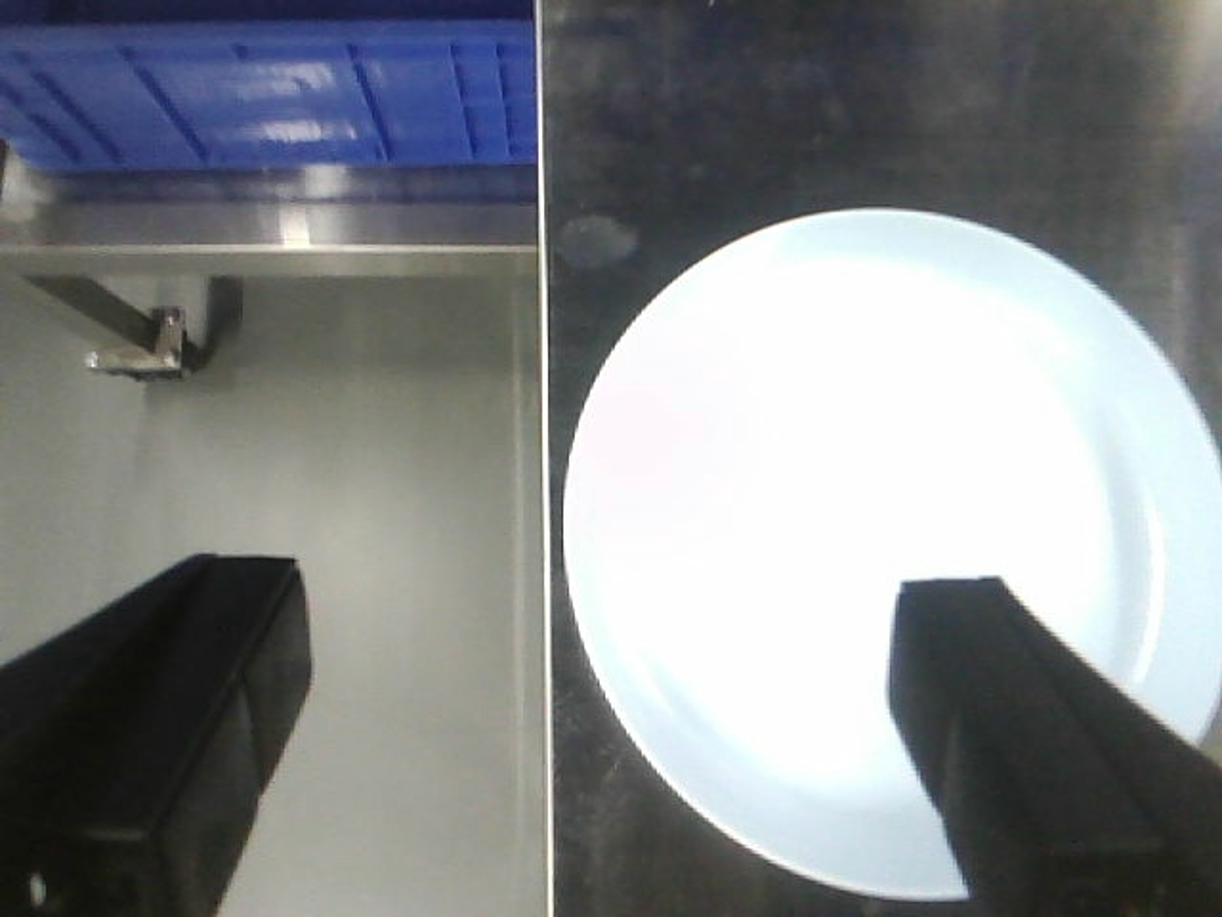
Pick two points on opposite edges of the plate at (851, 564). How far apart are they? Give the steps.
True size ≈ 18.7 cm
Endpoints: (621, 718), (1163, 357)
Size in pixels = sqrt((1163 - 621)^2 + (718 - 357)^2) = 651 px
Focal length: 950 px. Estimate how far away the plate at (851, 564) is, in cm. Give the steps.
Depth = focal length * true size / size in pixels = 950 * 18.7 / 651 = 27.3 cm
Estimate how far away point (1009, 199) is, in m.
0.299
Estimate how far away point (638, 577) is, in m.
0.268
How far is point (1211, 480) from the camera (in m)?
0.265
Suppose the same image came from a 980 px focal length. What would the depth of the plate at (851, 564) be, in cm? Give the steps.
Depth = focal length * true size / size in pixels = 980 * 18.7 / 651 = 28.2 cm
